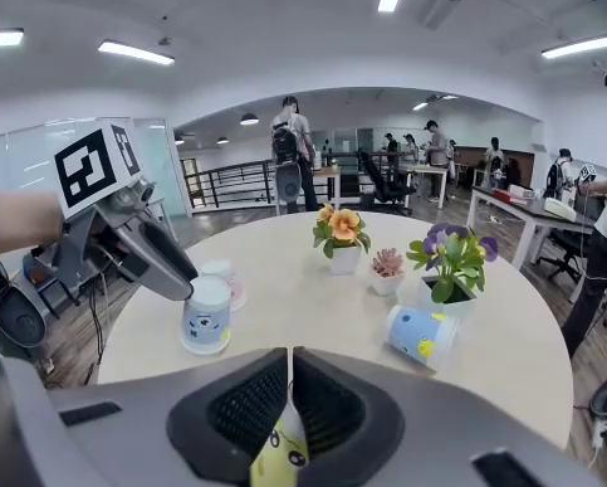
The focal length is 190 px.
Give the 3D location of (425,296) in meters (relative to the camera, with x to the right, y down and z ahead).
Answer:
(0.182, 0.076, 0.252)

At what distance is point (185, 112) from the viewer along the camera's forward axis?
3131mm

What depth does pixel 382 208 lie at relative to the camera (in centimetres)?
311.8

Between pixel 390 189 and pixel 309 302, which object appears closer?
pixel 309 302

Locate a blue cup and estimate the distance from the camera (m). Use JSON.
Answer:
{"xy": [420, 334], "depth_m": 0.186}

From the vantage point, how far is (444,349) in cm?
16.2

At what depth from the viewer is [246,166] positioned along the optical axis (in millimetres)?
3878

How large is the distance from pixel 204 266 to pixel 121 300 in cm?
215.0

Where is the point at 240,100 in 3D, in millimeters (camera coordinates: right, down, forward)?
(-1114, -2671, 2967)

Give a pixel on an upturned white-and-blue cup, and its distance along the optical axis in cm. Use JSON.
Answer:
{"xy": [209, 315], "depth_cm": 18.3}

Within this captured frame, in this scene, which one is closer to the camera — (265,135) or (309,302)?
(309,302)

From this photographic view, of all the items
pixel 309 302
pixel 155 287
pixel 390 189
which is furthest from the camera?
pixel 390 189

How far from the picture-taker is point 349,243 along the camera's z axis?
0.347 meters

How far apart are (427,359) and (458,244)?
0.143 m

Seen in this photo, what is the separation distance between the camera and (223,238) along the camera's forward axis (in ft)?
2.140

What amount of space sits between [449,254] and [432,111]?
553.8cm

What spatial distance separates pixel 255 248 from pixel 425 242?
0.441 meters

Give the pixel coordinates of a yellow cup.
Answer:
[275,473]

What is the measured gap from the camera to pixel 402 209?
2.943m

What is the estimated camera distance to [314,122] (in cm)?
408.4
